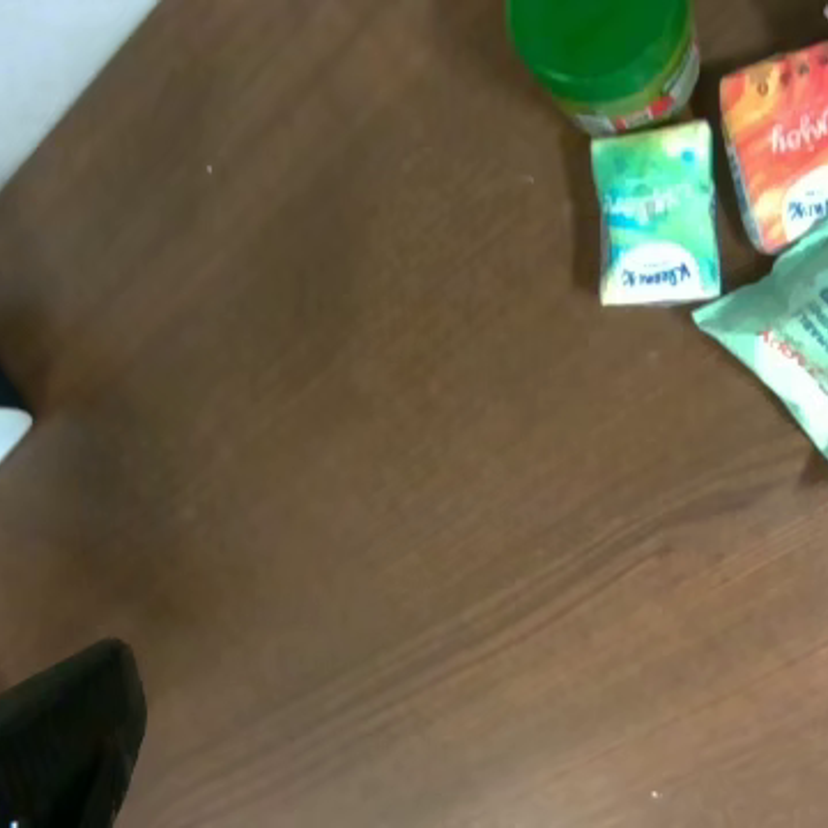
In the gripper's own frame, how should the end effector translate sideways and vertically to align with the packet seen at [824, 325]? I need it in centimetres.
12.4 centimetres right; 2.0 centimetres down
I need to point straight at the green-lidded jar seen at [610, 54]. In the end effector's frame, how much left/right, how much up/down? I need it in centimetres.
3.6 centimetres right; 7.7 centimetres up
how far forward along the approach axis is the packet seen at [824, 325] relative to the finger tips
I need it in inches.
~8.3 inches
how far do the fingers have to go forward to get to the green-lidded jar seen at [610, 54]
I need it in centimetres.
~22.8 centimetres
